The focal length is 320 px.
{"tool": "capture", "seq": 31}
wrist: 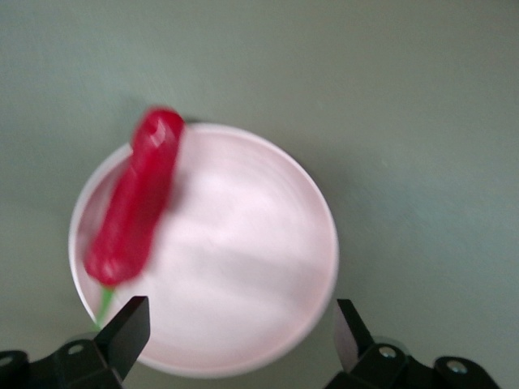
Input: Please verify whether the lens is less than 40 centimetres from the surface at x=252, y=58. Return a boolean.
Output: true
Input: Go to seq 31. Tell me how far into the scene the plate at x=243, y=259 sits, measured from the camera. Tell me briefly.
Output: Close to 25.7 centimetres.
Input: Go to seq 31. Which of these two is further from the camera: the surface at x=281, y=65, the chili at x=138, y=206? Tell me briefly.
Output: the surface at x=281, y=65
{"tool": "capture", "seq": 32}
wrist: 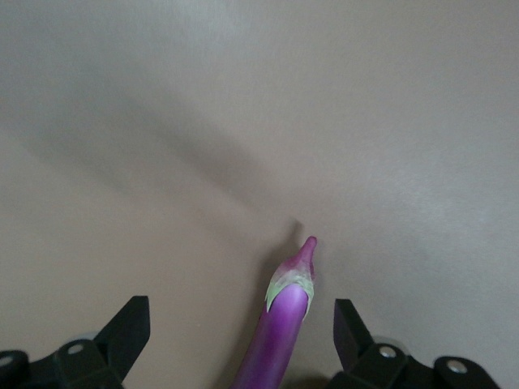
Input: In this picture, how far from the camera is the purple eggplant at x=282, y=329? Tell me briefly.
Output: Roughly 25.1 centimetres.
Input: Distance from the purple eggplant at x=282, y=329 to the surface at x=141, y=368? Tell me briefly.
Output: Straight line: 16.8 centimetres.
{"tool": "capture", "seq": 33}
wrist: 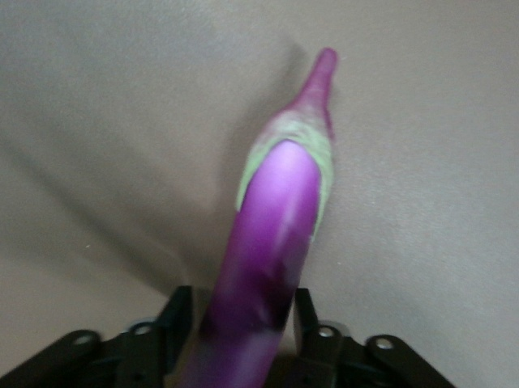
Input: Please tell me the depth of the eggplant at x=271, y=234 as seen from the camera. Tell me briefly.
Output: 12.4 centimetres from the camera.
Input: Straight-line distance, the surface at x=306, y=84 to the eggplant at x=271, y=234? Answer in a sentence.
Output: It comes to 6.3 centimetres.
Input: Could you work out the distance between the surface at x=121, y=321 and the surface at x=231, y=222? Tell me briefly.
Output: About 7.9 centimetres, straight-line.
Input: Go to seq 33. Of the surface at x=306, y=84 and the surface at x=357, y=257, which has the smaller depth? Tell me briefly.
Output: Closer: the surface at x=306, y=84
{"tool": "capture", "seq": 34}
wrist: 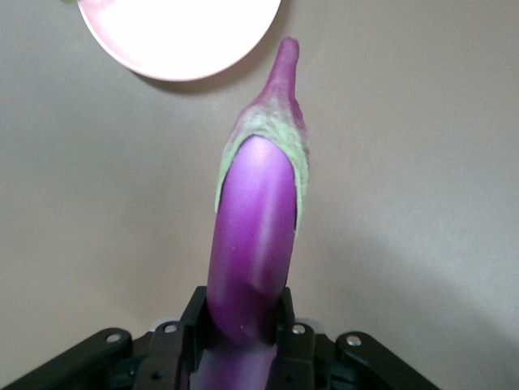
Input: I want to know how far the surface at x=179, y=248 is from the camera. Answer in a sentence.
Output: It's roughly 32.8 centimetres from the lens.
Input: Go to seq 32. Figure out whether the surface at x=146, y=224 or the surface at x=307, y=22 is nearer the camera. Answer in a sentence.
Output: The surface at x=307, y=22 is nearer the lens.
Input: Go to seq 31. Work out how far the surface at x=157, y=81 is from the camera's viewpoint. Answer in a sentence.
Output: I'd estimate 23.2 centimetres.
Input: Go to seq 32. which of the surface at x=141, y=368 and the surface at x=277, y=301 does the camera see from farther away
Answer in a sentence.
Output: I'd go with the surface at x=141, y=368.
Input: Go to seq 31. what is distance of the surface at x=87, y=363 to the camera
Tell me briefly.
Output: Estimated at 9.6 centimetres.
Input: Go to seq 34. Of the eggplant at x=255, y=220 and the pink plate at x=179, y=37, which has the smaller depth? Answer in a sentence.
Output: I'd say the eggplant.
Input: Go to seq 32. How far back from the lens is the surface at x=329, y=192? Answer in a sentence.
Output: It's roughly 26.2 centimetres from the lens.
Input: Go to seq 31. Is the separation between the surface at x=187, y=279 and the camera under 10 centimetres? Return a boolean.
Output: false
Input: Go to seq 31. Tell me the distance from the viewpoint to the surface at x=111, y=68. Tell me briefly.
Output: 22.8 centimetres from the camera.
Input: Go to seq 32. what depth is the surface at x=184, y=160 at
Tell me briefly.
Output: Roughly 26.4 centimetres from the viewpoint.
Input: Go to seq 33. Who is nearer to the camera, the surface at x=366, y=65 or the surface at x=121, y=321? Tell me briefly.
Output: The surface at x=366, y=65.
